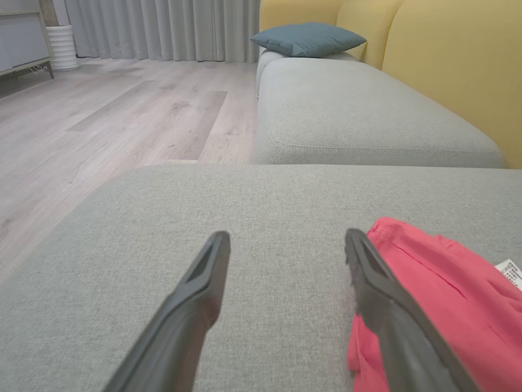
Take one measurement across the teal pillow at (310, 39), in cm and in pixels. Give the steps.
True size ≈ 64.5 cm
Edges: (250, 39), (364, 39)
Size in pixels = 364 - 250 = 114 px
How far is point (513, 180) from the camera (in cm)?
43.0
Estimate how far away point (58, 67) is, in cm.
260.0
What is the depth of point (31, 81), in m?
2.272
